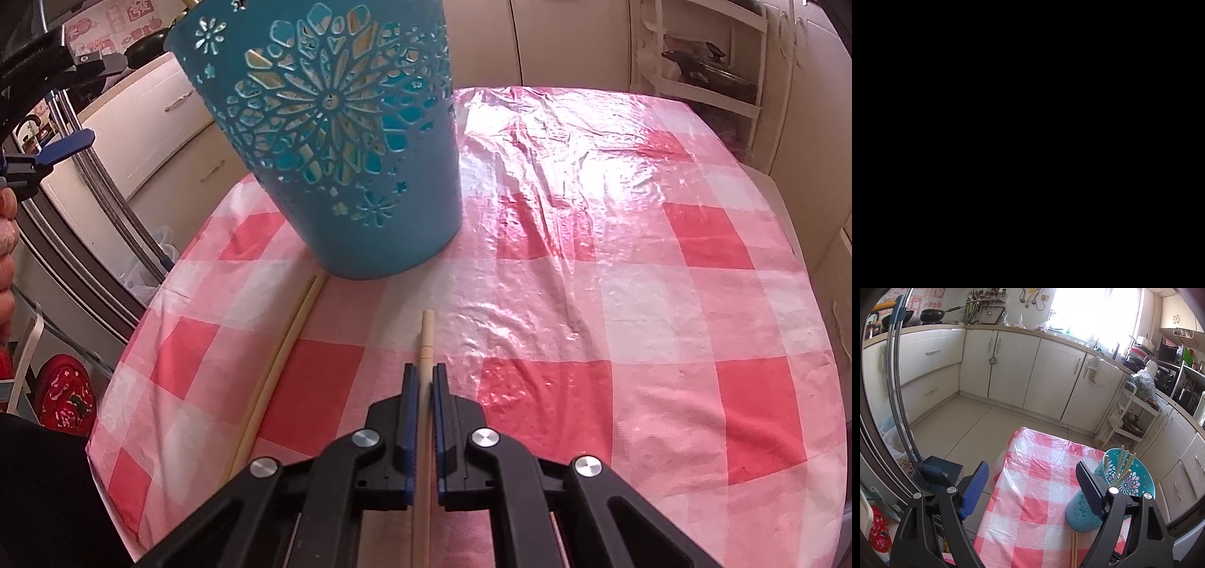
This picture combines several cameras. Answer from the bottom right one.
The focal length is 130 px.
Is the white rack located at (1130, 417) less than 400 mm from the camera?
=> No.
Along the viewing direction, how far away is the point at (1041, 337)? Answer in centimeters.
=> About 84.9 cm from the camera.
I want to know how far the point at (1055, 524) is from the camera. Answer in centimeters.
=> Approximately 21.8 cm.
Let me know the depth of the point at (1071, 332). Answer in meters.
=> 1.214 m, roughly.
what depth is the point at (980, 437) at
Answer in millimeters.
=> About 933 mm from the camera.
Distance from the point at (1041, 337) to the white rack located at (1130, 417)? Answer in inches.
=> It's about 39.2 in.
